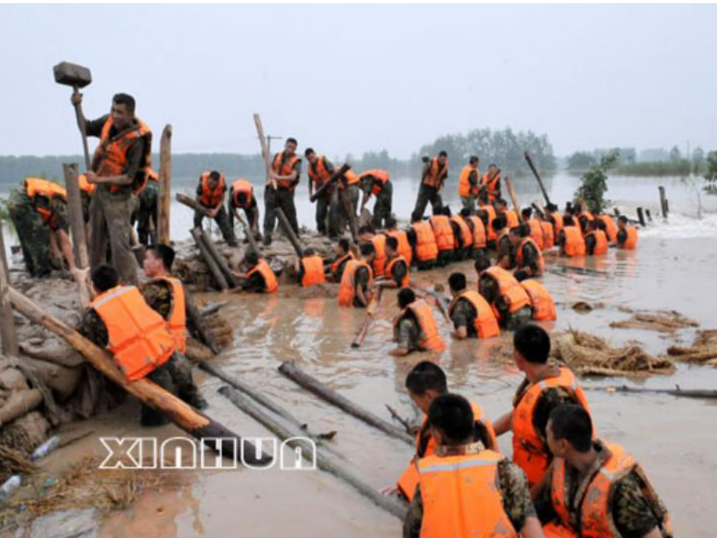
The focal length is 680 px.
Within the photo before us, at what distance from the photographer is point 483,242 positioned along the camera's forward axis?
49.4 ft

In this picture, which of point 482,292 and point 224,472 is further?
point 482,292

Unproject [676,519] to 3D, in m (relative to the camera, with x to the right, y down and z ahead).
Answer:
(1.87, 1.48, 4.00)

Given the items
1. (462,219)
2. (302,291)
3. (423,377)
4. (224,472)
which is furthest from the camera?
(462,219)

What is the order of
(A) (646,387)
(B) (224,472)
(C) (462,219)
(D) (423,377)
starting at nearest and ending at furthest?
1. (D) (423,377)
2. (B) (224,472)
3. (A) (646,387)
4. (C) (462,219)

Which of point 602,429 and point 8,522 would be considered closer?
point 8,522

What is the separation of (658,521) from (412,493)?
1493mm

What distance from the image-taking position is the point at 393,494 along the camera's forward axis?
14.1ft

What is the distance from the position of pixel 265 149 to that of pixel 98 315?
930 cm

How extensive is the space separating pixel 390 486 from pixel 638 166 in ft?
153

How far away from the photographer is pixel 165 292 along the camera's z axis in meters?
5.93

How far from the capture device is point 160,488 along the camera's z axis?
4512 mm

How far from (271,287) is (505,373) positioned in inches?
224

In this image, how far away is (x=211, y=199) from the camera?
1241 centimetres

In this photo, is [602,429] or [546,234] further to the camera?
[546,234]

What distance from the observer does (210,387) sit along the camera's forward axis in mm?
6523

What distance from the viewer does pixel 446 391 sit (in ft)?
12.4

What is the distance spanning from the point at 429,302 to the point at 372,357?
336 cm

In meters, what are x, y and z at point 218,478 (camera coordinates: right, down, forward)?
(-0.96, 1.44, 4.68)

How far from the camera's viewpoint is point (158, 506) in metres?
4.27

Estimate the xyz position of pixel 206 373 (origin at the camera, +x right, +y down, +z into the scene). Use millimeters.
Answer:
(-1549, 1063, 6949)

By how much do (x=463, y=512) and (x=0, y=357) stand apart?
4004 mm

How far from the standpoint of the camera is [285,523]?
4113mm
